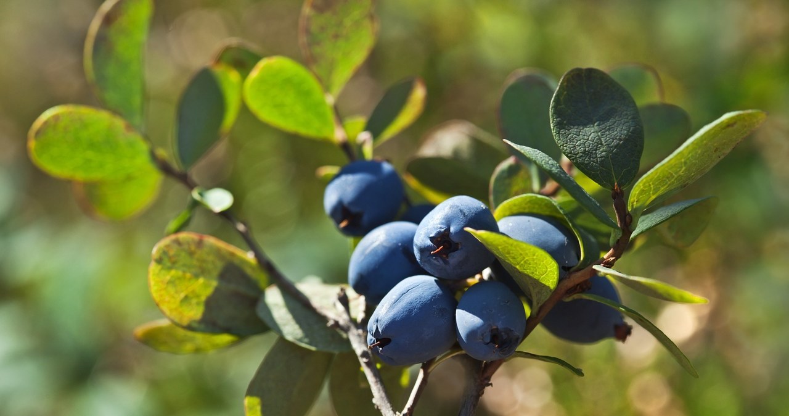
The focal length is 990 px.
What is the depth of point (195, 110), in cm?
16.5
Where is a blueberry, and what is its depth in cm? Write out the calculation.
Position in the image: (588, 316)
Endpoints: (543, 324), (619, 312)
Size in pixels = sqrt((619 - 543)**2 + (324 - 312)**2) = 77 px
True size ~ 1.0 cm
Distance = focal length * true size / size in pixels = 990 * 1.0 / 77 = 12.9 cm
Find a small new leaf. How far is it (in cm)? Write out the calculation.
Position in the image: (598, 126)
Endpoints: (571, 70), (625, 186)
Size in pixels = sqrt((625 - 571)**2 + (186 - 70)**2) = 128 px
True size ~ 1.5 cm
Distance = focal length * true size / size in pixels = 990 * 1.5 / 128 = 11.6 cm
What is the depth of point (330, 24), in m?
0.15
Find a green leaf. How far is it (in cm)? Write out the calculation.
Position in the image: (693, 158)
Endpoints: (627, 207), (763, 111)
Size in pixels = sqrt((763 - 627)**2 + (207 - 111)**2) = 166 px
True size ~ 1.8 cm
Distance = focal length * true size / size in pixels = 990 * 1.8 / 166 = 10.7 cm
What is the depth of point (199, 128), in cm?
16.4
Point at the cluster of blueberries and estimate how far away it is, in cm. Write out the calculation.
Position in the image: (442, 260)
Endpoints: (323, 205), (619, 336)
Size in pixels = sqrt((619 - 323)**2 + (336 - 205)**2) = 324 px
True size ~ 3.9 cm
Distance = focal length * true size / size in pixels = 990 * 3.9 / 324 = 11.9 cm
